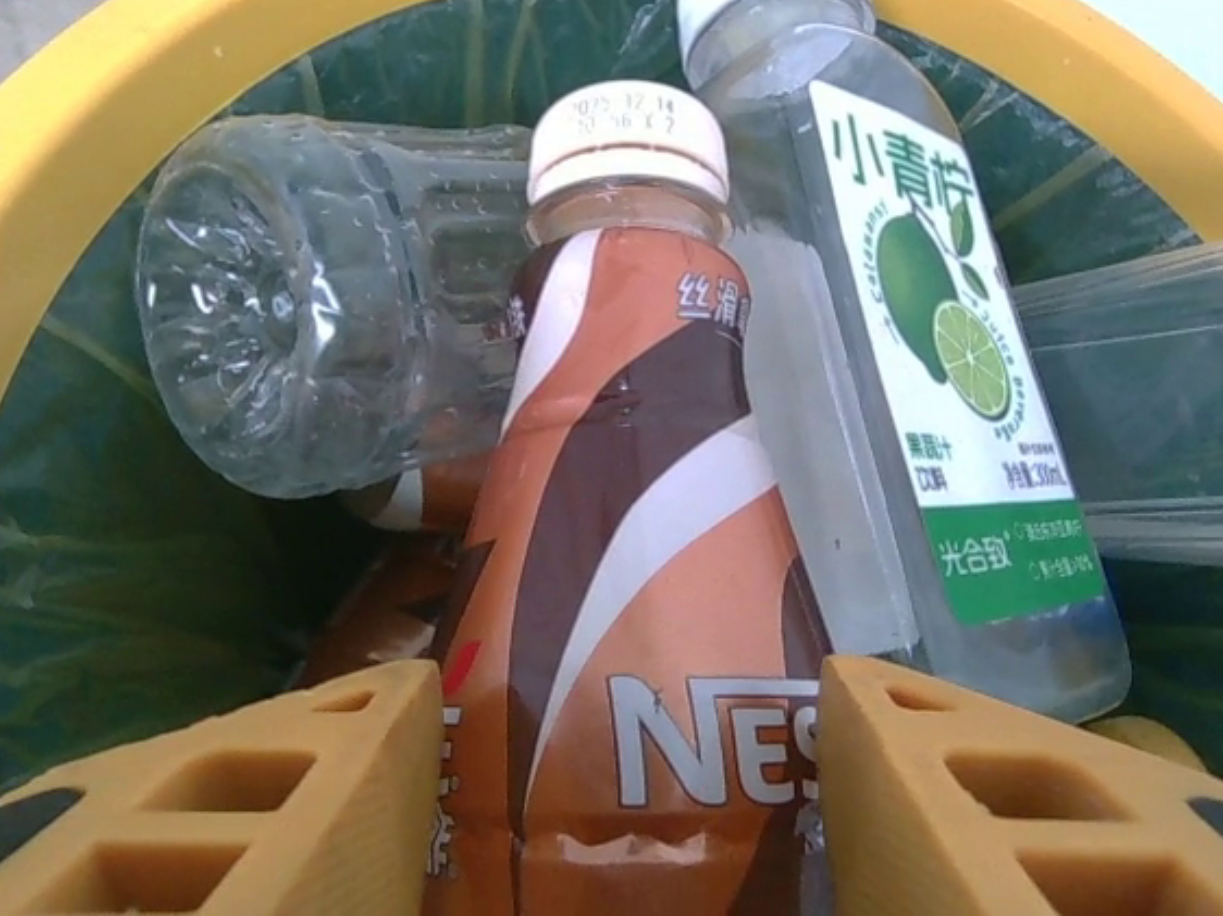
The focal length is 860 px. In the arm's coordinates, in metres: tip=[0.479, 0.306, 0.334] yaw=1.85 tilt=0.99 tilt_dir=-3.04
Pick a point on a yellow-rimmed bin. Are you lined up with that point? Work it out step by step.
Yellow-rimmed bin: at (66, 155)
Going straight down, the gripper lands at: (632, 697)
Offset right in the image ≈ -0.082 m
Offset up in the image ≈ 0.073 m
Image right, in the arm's axes = (cos(yaw), sin(yaw)) = (cos(1.85), sin(1.85)) = (-0.276, 0.961)
Image up, in the arm's axes = (-sin(yaw), cos(yaw)) = (-0.961, -0.276)
Move = offset right · image right + offset up · image up = -0.082 · (-0.276, 0.961) + 0.073 · (-0.961, -0.276) = (-0.048, -0.099) m
New position = tip + move = (0.479, 0.306) + (-0.048, -0.099) = (0.431, 0.207) m
Distance to move = √((-0.048)² + (-0.099)²) = 0.110 m
Lined up (within 0.02 m)? 0.110 ≥ 0.02, so no
